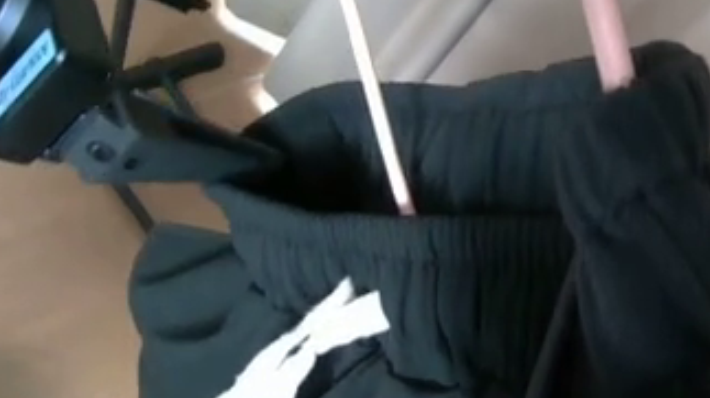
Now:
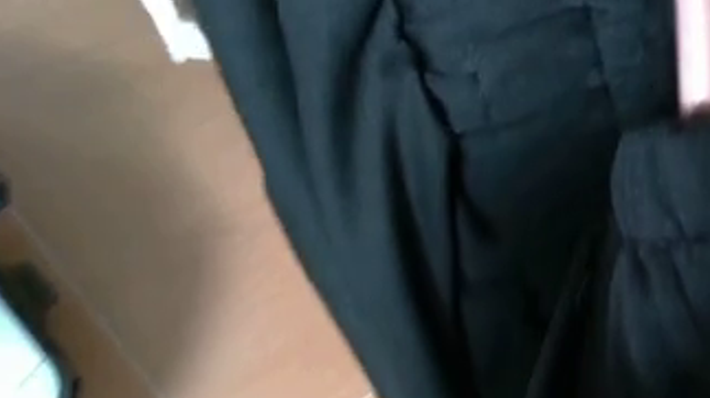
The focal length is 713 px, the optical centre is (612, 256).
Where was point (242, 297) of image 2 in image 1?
out of view
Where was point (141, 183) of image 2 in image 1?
out of view
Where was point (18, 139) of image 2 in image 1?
out of view
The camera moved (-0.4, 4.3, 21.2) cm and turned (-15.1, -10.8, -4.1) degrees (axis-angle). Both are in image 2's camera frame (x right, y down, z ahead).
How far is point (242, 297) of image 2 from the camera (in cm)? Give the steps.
Match in image 1: out of view, so can't triangulate
Depth by eye ≈ 95.5 cm
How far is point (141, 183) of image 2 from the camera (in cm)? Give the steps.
Match in image 1: out of view, so can't triangulate
Depth by eye ≈ 92.0 cm
